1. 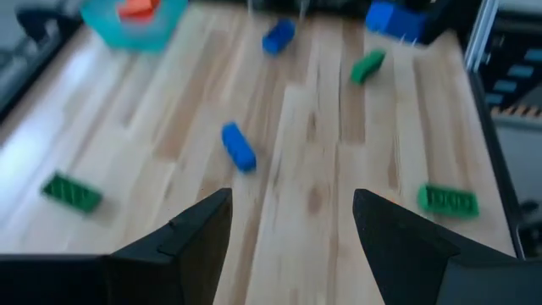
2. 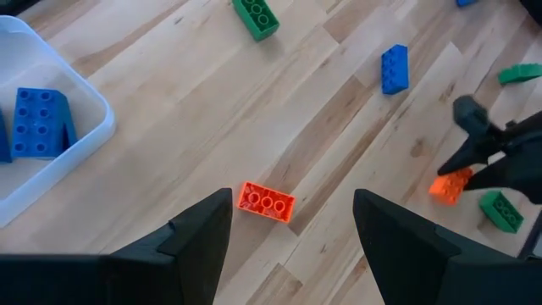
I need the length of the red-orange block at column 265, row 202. about 6.6 centimetres
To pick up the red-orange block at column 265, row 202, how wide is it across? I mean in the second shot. about 3.2 centimetres
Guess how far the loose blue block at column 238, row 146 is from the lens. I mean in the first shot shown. about 36.5 centimetres
